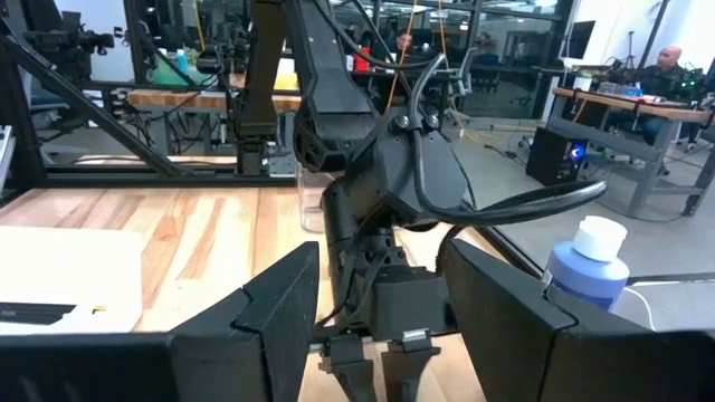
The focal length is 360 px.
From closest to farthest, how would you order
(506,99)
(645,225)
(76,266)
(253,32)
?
(76,266) → (253,32) → (645,225) → (506,99)

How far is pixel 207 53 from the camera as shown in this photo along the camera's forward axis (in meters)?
1.711

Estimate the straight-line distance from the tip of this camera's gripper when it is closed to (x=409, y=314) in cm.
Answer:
13.8

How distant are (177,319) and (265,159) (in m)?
0.394

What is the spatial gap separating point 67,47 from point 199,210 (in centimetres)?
156.4

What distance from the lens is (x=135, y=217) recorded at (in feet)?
1.840

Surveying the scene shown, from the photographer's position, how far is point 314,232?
22.07 inches

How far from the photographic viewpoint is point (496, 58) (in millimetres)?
4389

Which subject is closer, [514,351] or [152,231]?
[514,351]

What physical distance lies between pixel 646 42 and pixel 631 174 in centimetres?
134.4

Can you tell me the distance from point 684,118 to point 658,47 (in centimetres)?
121.0

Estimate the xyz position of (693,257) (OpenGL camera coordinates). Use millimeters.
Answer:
(2144, -358, -2294)

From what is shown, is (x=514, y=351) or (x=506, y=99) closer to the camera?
(x=514, y=351)

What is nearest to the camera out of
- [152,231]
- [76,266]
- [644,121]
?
[76,266]

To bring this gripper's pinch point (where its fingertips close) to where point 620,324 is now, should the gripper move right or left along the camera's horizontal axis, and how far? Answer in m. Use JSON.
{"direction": "right", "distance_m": 0.033}

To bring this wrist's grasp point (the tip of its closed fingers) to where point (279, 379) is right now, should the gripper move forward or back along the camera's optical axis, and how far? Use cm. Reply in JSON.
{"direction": "back", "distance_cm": 4.0}

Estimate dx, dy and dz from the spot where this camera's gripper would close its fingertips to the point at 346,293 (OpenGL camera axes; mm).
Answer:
(-18, -48, -155)

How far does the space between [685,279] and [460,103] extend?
3122 mm

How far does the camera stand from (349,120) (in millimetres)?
317

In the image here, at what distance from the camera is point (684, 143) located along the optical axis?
3.040 m

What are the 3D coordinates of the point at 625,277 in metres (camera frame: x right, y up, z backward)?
(0.187, -0.053, -0.250)

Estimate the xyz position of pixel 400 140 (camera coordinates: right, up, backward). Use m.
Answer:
(0.029, 0.041, -0.242)

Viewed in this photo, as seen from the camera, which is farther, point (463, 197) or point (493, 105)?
point (493, 105)

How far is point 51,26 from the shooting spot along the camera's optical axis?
62.77 inches

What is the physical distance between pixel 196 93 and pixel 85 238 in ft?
4.813

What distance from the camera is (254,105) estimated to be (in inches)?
23.25

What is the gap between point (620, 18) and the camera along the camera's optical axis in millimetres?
3528
